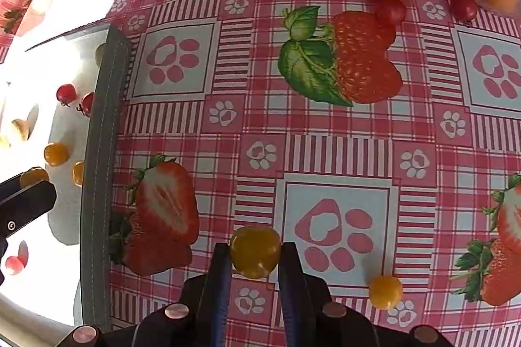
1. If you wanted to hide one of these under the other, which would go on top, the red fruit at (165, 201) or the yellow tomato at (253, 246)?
The red fruit
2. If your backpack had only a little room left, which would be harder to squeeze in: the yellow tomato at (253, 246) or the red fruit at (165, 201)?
The red fruit
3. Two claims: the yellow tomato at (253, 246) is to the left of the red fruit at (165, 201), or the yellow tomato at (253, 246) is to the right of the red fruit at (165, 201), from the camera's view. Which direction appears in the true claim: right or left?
Right
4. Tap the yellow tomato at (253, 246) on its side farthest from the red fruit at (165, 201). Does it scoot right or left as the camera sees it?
Left
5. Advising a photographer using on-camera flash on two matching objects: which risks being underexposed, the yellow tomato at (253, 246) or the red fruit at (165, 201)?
The red fruit
